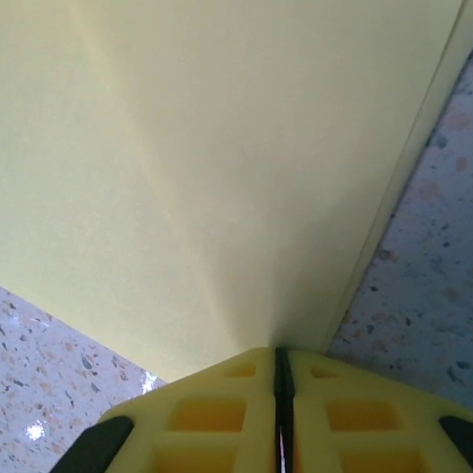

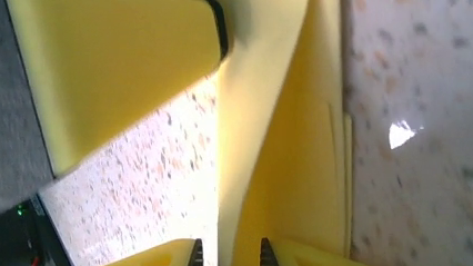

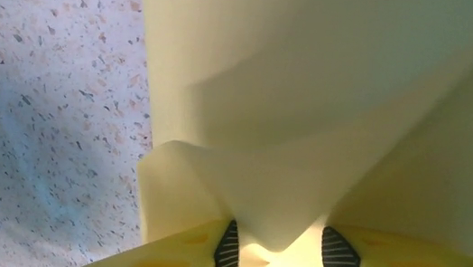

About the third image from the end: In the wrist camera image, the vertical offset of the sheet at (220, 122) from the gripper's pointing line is 5.0 centimeters up.
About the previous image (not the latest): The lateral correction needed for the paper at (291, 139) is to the right.
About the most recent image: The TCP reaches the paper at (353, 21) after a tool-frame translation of 1.2 centimeters right, 5.7 centimeters up and 0.1 centimeters back.
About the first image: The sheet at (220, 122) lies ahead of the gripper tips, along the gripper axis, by 1.2 centimeters.
